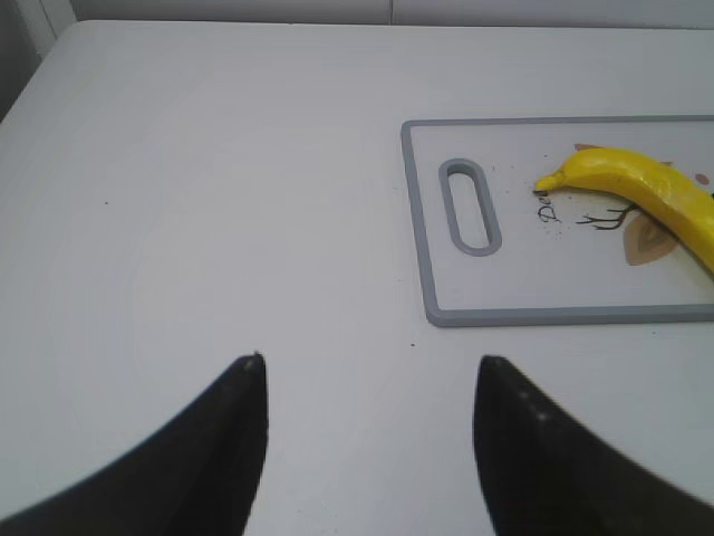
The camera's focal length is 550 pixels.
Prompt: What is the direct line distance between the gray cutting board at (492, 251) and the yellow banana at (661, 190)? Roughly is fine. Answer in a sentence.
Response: The actual distance between the gray cutting board at (492, 251) and the yellow banana at (661, 190) is close to 14 centimetres.

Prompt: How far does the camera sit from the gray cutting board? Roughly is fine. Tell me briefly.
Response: The depth of the gray cutting board is 43 centimetres.

